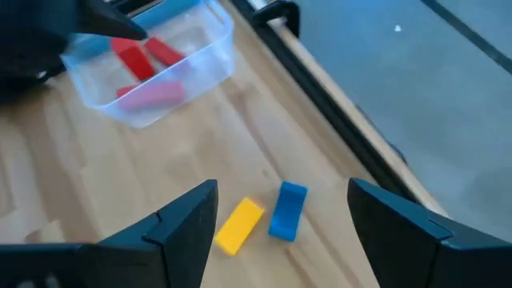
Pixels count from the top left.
Q1. How much further along its pointing direction must the tool tip go to reach the level of the yellow block at pixel (x=238, y=226)? (Unit: cm) Roughly is fine. Spell it out.
A1. fifteen centimetres

Q2. The yellow block at pixel (x=238, y=226) — left of the gripper or not?
A2. yep

Q3. how far from the blue block at pixel (x=287, y=211) are the gripper tips right now
(Unit: cm) Roughly is fine. Spell it out.
A3. twenty-one centimetres

Q4. wrist view, fingers at the yellow block at pixel (x=238, y=226), up or down?
A4. down

